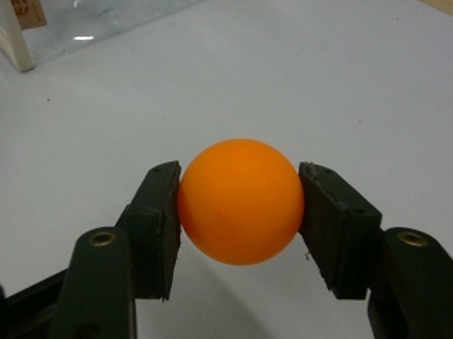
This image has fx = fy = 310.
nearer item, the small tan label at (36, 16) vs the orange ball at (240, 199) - the orange ball
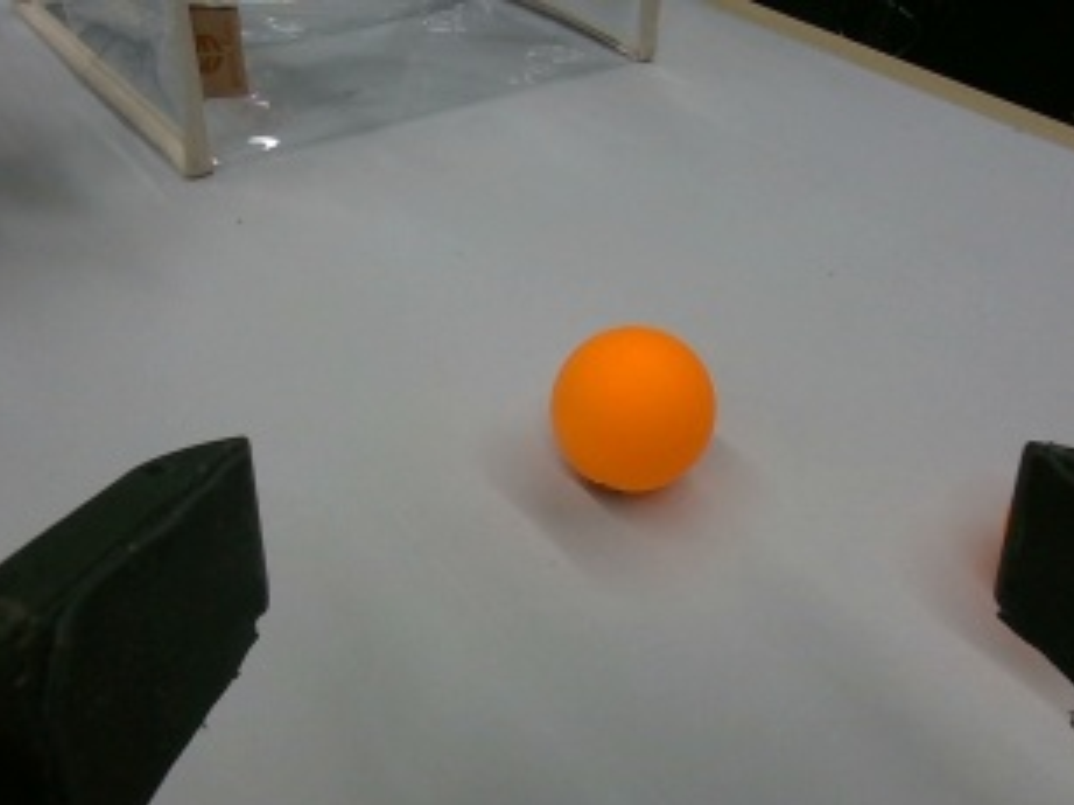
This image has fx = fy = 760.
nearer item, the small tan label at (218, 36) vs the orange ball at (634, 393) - the orange ball
